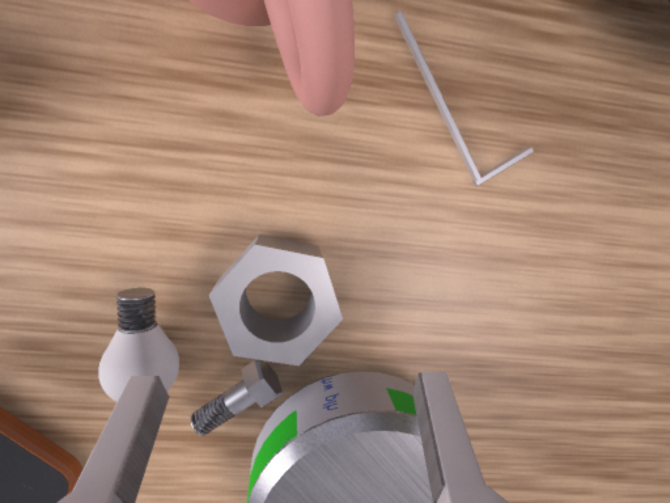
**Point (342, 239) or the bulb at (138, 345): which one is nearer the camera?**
The bulb at (138, 345), by the look of it.

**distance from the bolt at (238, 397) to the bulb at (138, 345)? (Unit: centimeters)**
~4.0 centimeters

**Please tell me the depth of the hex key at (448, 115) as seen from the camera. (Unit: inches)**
Approximately 5.5 inches.

